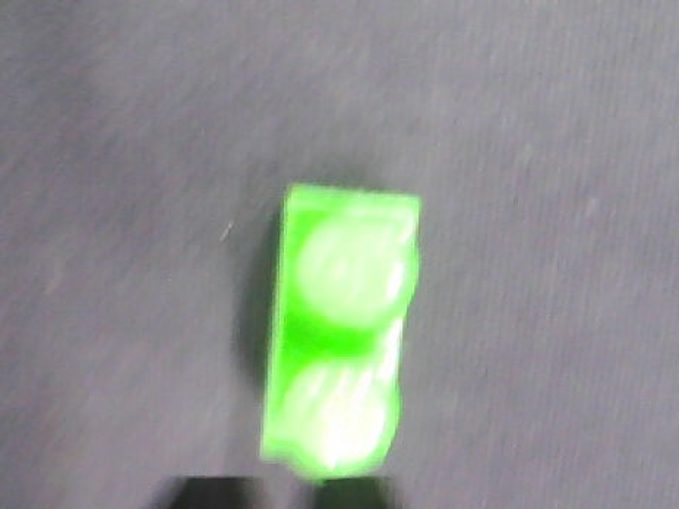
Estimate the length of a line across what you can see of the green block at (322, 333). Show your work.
True span ≈ 3.0 cm
Opposite edges: (271, 328), (400, 341)
Apparent span = sqrt((400 - 271)^2 + (341 - 328)^2) = 130 px
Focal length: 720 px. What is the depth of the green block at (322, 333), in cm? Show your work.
Distance from the camera = focal length * true span / apparent span = 720 * 3.0 / 130 = 16.6 cm
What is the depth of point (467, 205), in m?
0.188
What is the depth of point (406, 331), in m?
0.198
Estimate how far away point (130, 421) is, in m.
0.204
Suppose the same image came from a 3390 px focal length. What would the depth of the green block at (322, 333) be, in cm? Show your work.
Distance from the camera = focal length * true span / apparent span = 3390 * 3.0 / 130 = 78.2 cm
